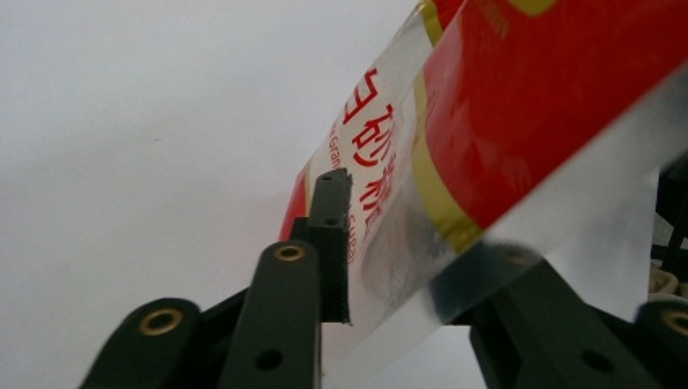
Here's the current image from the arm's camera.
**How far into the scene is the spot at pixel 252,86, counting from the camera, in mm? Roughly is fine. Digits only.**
262

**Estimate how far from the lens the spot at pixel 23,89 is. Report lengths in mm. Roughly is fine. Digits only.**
199

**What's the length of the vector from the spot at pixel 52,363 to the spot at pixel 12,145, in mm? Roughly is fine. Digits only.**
115

